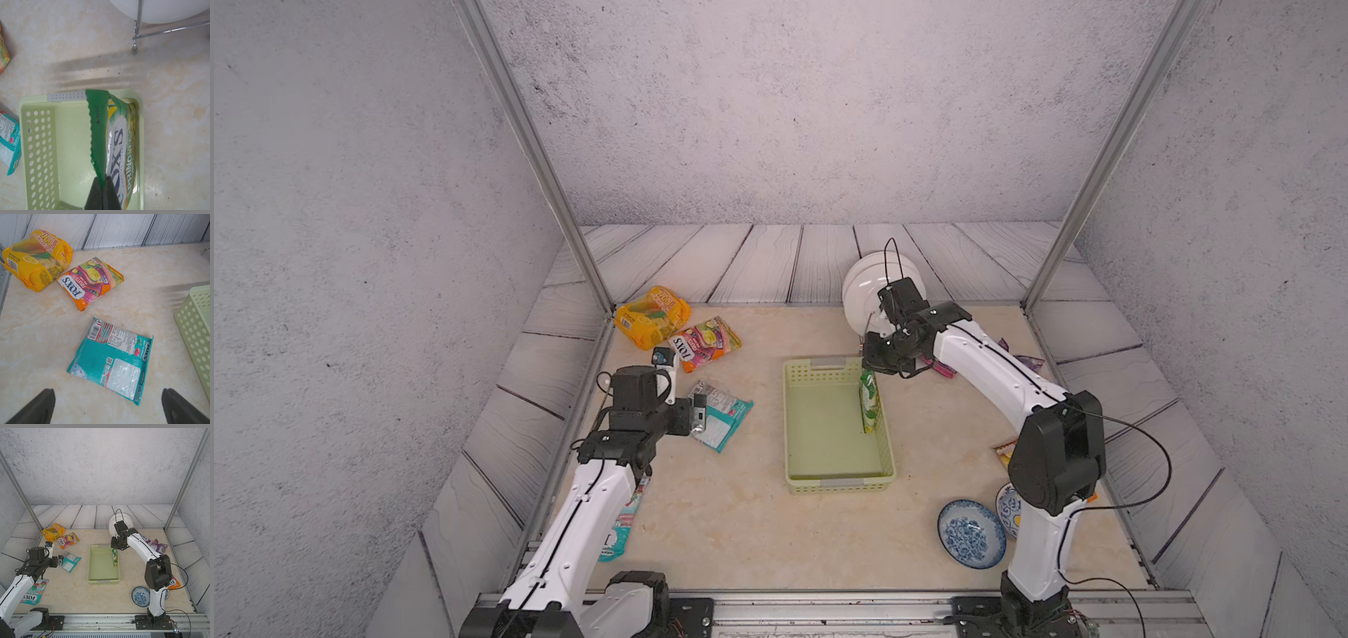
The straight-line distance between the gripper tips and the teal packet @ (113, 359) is 15.9 cm.
